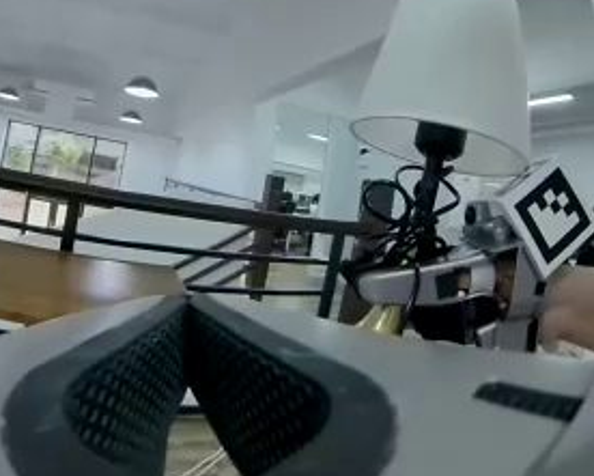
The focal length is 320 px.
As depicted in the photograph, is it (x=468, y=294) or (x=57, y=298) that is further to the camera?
(x=57, y=298)

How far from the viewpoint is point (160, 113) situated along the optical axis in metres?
5.219

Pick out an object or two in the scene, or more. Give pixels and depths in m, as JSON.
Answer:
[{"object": "lamp", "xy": [453, 63], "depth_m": 0.225}]

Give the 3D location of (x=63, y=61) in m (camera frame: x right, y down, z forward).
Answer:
(-3.748, -2.798, 3.823)

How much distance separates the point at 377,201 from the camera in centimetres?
195.6

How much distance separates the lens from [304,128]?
4.567 meters

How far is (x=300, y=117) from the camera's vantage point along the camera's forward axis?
4490mm

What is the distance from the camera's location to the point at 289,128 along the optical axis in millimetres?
4512

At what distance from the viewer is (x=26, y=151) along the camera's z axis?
13.415 feet

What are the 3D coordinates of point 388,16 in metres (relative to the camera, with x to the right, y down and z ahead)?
(0.625, -1.240, 1.690)

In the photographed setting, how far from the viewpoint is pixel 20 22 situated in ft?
10.182

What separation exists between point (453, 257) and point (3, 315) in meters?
0.838

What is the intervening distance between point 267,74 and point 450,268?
325.7cm

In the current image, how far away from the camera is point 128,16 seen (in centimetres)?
364.5

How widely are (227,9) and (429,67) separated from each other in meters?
4.589

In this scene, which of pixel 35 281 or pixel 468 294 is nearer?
pixel 468 294

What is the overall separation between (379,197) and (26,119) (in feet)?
18.199
